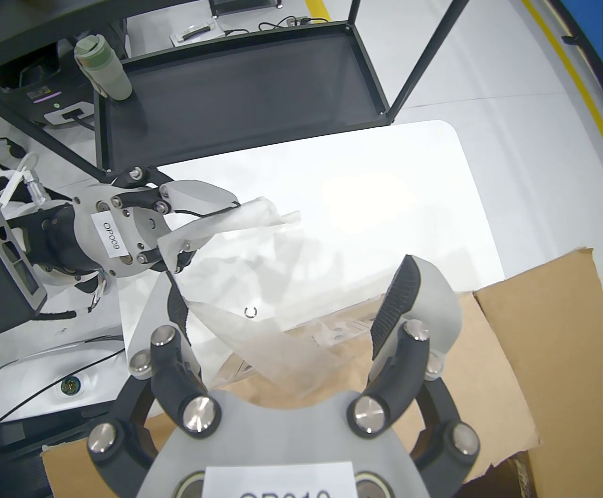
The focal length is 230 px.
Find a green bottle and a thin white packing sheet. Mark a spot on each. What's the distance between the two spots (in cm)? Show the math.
Green bottle: pixel (101, 70), depth ≈ 49.2 cm
Thin white packing sheet: pixel (245, 265), depth ≈ 34.2 cm
Gap across the image ≈ 60.5 cm
Depth gap = 49.2 - 34.2 = 15.0 cm
Distance = √(gap across the image² + depth gap²) = √(60.5² + 15.0²) = 62.3 cm
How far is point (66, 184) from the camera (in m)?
0.957
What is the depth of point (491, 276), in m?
0.344
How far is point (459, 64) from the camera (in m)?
1.092
